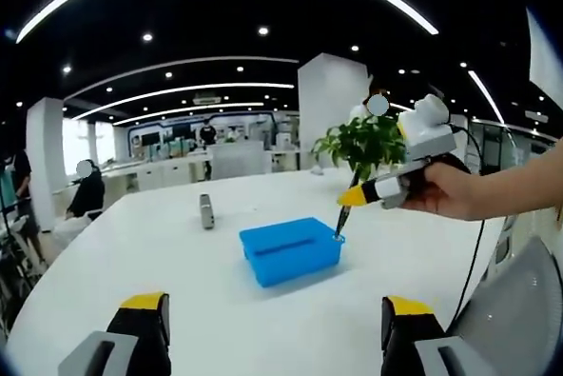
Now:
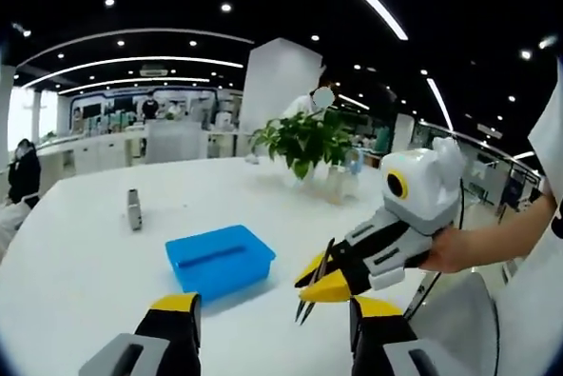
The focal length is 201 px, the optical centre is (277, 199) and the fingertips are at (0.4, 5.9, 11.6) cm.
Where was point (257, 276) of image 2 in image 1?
[328, 261]
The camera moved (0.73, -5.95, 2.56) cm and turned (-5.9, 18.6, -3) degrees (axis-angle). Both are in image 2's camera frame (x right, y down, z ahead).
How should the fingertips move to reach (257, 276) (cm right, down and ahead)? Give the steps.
Match in image 1: (328, 261)
Lens distortion: small
Without the rotation = (328, 261) rotated by (5.9, -18.6, 3) degrees = (259, 238)
Shift in y = 238 - 276 = -38 px
Pixels from centre = 238 - 199 = 39 px
Depth = (focal length · move down - pixels from centre · move ahead) / shift = (201 · (-5.95) - 39 · 2.56) / (-38) = (-1195.95 - 99.84) / (-38) = -1295.79 / (-38) = 34.1 cm
Right of the camera ≈ -3.7 cm
Down from the camera ≈ 13.8 cm
Offset = (right, down, depth) - fingertips = (-3.7, 13.8, 34.1) - (0.4, 5.9, 11.6) = (-4.1, 7.9, 22.5) cm
Between the fingers? no
